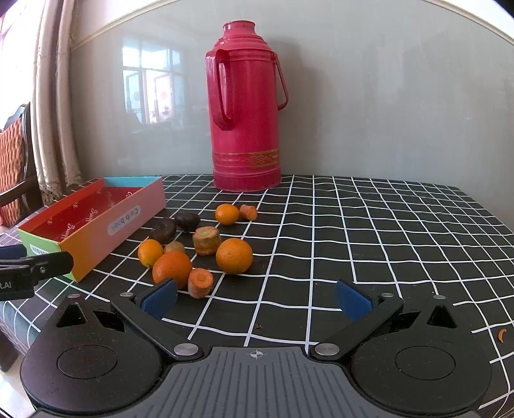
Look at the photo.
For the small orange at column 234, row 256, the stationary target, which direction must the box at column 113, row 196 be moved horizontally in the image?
right

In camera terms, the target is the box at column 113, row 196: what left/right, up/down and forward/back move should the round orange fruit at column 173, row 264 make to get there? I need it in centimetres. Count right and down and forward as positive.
-22.7, -9.3, +23.5

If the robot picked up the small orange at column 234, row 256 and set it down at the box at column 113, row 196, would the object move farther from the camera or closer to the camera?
farther

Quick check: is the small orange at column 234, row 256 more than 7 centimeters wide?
No

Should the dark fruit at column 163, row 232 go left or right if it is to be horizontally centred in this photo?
right

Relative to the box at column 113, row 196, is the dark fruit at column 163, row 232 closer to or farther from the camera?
closer

